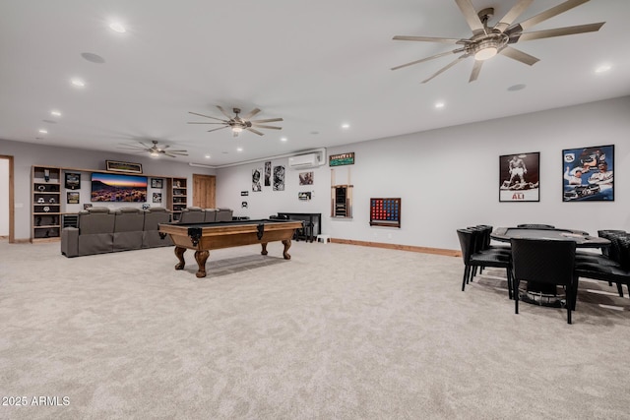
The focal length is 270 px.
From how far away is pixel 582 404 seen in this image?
1559mm

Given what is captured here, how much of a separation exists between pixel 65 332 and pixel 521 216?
23.4 ft

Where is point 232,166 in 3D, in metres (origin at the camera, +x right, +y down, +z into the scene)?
(-3.67, -1.93, 12.00)

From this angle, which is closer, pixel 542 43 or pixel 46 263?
pixel 542 43

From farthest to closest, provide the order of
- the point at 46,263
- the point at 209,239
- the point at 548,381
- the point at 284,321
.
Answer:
1. the point at 46,263
2. the point at 209,239
3. the point at 284,321
4. the point at 548,381

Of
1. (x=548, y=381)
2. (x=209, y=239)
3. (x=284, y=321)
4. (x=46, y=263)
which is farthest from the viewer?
(x=46, y=263)

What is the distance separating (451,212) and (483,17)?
4.39m

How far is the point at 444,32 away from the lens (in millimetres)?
2973

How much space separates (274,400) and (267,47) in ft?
11.5

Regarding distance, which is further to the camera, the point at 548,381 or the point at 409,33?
the point at 409,33

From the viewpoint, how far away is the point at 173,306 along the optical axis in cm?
299

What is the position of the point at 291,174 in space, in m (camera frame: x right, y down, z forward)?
(-0.83, -1.27, 9.62)

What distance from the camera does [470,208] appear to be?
19.8ft

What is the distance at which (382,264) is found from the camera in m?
5.30

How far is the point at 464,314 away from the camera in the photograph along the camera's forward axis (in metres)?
2.85

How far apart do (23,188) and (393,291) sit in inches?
433

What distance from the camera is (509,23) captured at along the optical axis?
2297 millimetres

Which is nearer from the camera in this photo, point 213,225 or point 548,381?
point 548,381

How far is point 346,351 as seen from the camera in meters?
2.11

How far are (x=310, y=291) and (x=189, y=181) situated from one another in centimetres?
1027

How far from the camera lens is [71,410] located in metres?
1.48

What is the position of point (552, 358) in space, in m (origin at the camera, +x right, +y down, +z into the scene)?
(1.80, 1.12, 2.03)

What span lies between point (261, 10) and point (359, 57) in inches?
53.6
